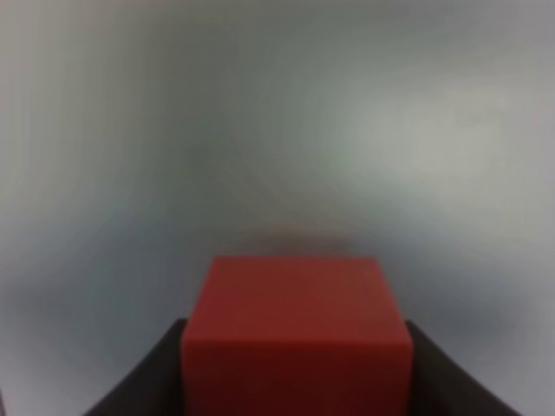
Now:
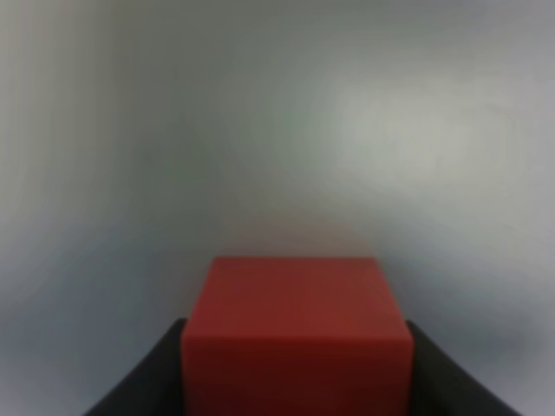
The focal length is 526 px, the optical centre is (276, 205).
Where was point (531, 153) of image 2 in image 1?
[537, 156]
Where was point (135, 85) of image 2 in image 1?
[193, 93]
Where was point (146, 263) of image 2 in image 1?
[197, 248]
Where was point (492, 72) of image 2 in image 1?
[503, 85]
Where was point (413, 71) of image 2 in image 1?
[432, 83]
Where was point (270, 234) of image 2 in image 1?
[304, 224]
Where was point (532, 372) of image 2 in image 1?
[540, 355]
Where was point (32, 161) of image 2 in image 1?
[104, 157]
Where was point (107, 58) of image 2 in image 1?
[170, 71]
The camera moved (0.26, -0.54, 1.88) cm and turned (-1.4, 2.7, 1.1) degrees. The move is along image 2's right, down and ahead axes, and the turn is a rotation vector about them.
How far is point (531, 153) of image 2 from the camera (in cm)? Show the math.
Match in image 1: (537, 156)
Lens distortion: small
With the camera's turn undone = (537, 156) rotated by (1.4, -2.7, -1.1) degrees = (506, 140)
Disparity in x = 506 − 531 = -25 px
Pixels from centre = 506 − 276 = 230 px
Depth = (focal length × move right − pixels from centre × move ahead) ÷ disparity = (526 × 0.26 − 230 × 1.88) ÷ (-25) = (136.76 − 432.4) ÷ (-25) = -295.64 ÷ (-25) = 11.8 cm
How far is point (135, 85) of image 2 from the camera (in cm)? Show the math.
Match in image 1: (193, 93)
Lens distortion: small
With the camera's turn undone = (193, 93) rotated by (1.4, -2.7, -1.1) degrees = (165, 80)
Disparity in x = 165 − 135 = 30 px
Pixels from centre = 165 − 276 = -111 px
Depth = (focal length × move right − pixels from centre × move ahead) ÷ disparity = (526 × 0.26 − (-111) × 1.88) ÷ 30 = (136.76 − (-208.68)) ÷ 30 = 345.44 ÷ 30 = 11.5 cm
